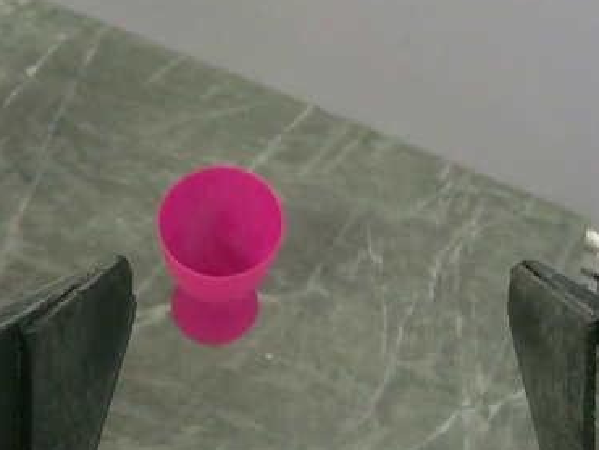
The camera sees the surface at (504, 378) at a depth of 57.8cm.
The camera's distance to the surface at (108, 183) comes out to 61.3cm.
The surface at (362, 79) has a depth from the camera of 62.6cm.
